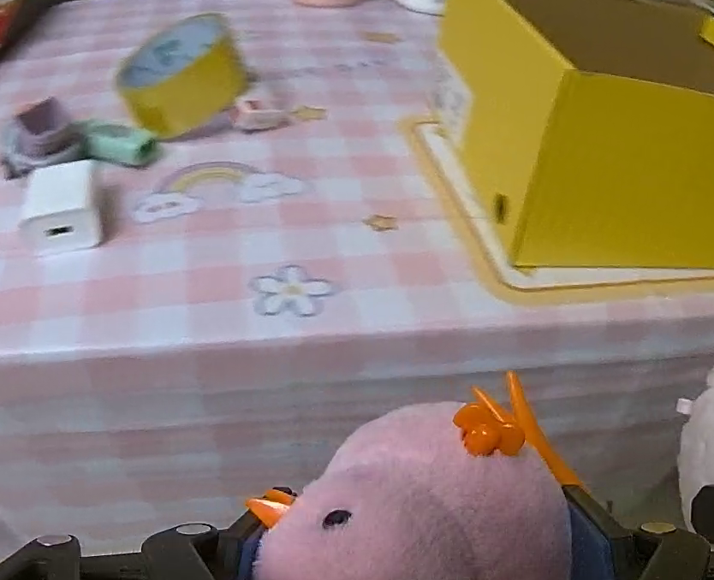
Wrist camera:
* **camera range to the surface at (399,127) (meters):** 0.472
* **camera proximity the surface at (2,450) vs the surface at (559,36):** surface at (2,450)
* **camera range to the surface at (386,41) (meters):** 0.623
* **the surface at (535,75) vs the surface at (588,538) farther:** surface at (535,75)
